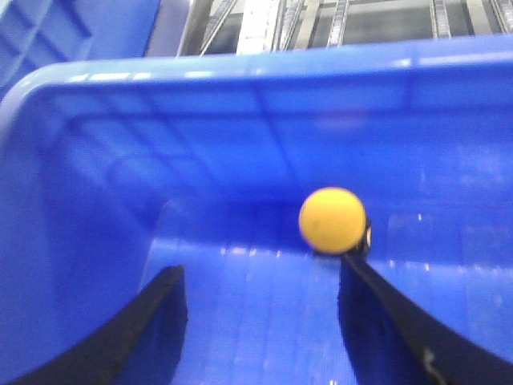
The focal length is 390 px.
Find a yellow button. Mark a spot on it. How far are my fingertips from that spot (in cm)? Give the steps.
Where the fingertips would meet: at (262, 290), depth ≈ 11.7 cm
Yellow button: at (332, 214), depth ≈ 21.9 cm
Forward = object depth - fingertip depth = 21.9 - 11.7 = 10.2 cm
Right of the fingertips ≈ 4.0 cm
Down from the fingertips ≈ -1.5 cm
Straight-line distance = √(forward² + right² + down²) = √(10.2² + 4.0² + (-1.5)²) = 11.1 cm
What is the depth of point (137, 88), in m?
0.20
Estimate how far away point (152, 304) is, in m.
0.09
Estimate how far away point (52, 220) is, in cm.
22.9
